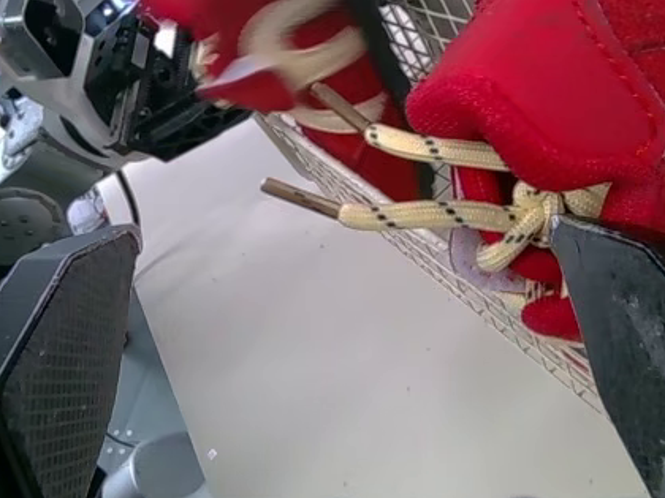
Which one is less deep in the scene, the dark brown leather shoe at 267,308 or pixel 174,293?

This photo doesn't show any dark brown leather shoe.

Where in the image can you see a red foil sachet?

I can't spot any red foil sachet.

